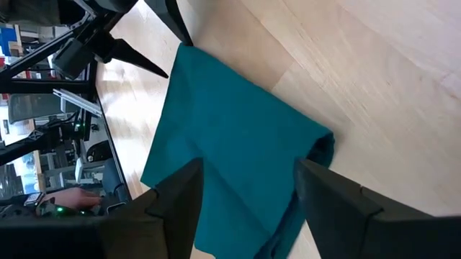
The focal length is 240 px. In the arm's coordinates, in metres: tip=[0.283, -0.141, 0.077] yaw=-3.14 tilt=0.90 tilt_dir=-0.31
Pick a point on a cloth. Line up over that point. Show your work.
Cloth: pixel (227, 124)
Going straight down, the gripper lands at: (340, 145)
Gap right in the picture ≈ -0.115 m
Gap up in the picture ≈ 0.006 m
Picture right, in the arm's axes = (cos(yaw), sin(yaw)) = (cos(-3.14), sin(-3.14)) = (-1.000, -0.002)
Picture up, in the arm's axes = (-sin(yaw), cos(yaw)) = (0.002, -1.000)
Move = gap right × picture right + gap up × picture up = -0.115 × (-1.000, -0.002) + 0.006 × (0.002, -1.000) = (0.115, -0.006) m
New position = tip + move = (0.283, -0.141) + (0.115, -0.006) = (0.398, -0.147) m
Distance to move = √(0.115² + (-0.006)²) = 0.115 m
Lined up already (within 0.02 m)? 0.115 ≥ 0.02, so no
